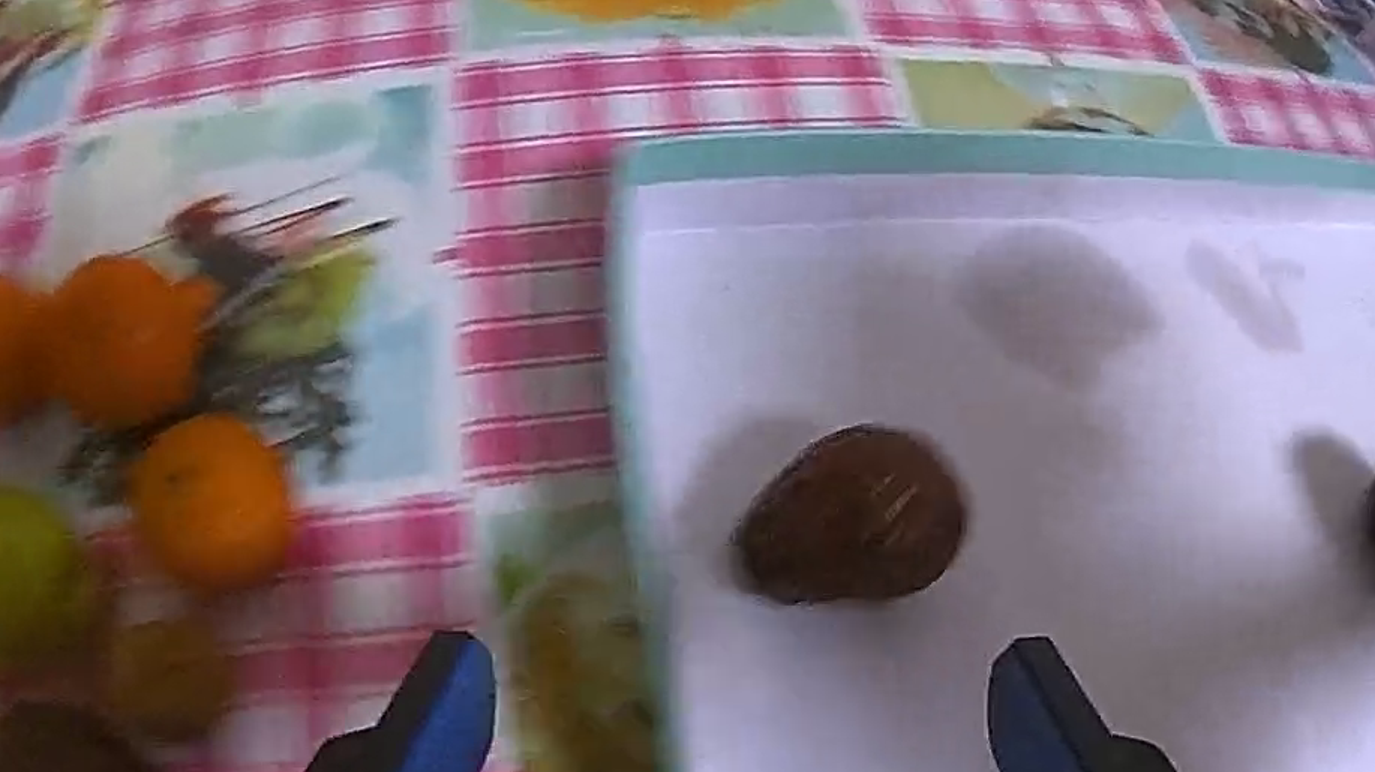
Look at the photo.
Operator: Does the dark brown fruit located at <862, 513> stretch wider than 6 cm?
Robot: No.
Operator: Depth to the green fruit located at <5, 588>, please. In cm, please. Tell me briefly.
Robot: The camera sees the green fruit located at <5, 588> at a depth of 13.3 cm.
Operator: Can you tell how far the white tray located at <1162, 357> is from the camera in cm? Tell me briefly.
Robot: The white tray located at <1162, 357> has a depth from the camera of 22.5 cm.
